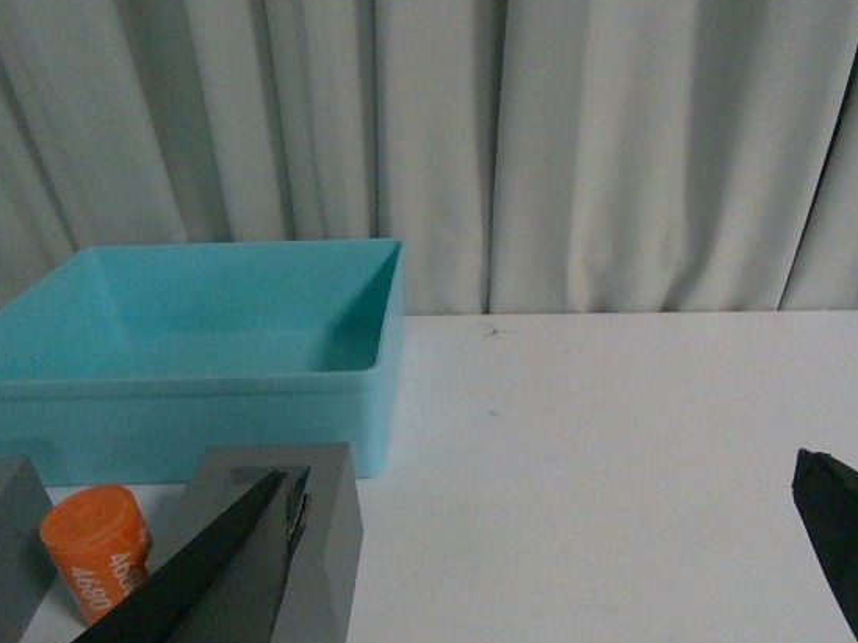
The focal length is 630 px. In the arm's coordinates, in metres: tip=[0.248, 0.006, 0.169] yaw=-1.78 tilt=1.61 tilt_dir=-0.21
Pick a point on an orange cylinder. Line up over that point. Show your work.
Orange cylinder: at (97, 540)
Going straight down, the gripper lands: below the image
Offset right in the image ≈ -0.208 m
Offset up in the image ≈ 0.161 m
Image right, in the arm's axes = (cos(yaw), sin(yaw)) = (cos(-1.78), sin(-1.78)) = (-0.208, -0.978)
Image up, in the arm's axes = (-sin(yaw), cos(yaw)) = (0.978, -0.208)
Move = offset right × image right + offset up × image up = -0.208 × (-0.208, -0.978) + 0.161 × (0.978, -0.208) = (0.201, 0.170) m
New position = tip + move = (0.248, 0.006) + (0.201, 0.170) = (0.449, 0.176) m
Length of the move = √(0.201² + 0.170²) = 0.263 m
Lined up before the move (within 0.02 m)? 0.263 ≥ 0.02, so no
